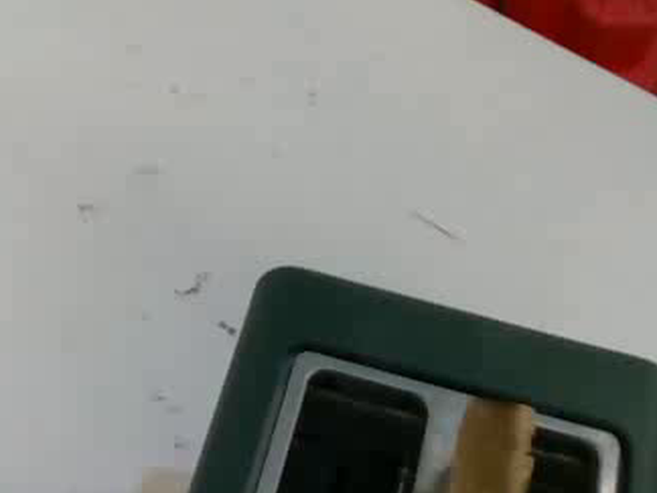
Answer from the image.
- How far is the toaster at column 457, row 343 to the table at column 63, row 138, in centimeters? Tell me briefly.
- Roughly 31.9 cm in a straight line.
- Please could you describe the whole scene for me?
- A dark green object that looks like a toaster, with a silver panel and two dark slots, sits on a white surface marked with small scuffs. A brown piece that looks like bread is at the slots. Something red shows beyond the edge of the surface in the top right corner.
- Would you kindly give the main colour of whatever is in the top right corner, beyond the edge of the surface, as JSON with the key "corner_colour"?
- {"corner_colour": "red"}
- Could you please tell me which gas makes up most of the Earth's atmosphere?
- Nitrogen makes up most of the Earth's atmosphere.
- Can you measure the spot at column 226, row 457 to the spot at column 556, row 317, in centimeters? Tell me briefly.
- Somewhere around 29.4 cm.
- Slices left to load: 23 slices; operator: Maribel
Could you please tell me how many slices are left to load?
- There are 23 slices left to load.
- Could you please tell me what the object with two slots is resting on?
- The two-slot object is resting on a white, scuffed surface.
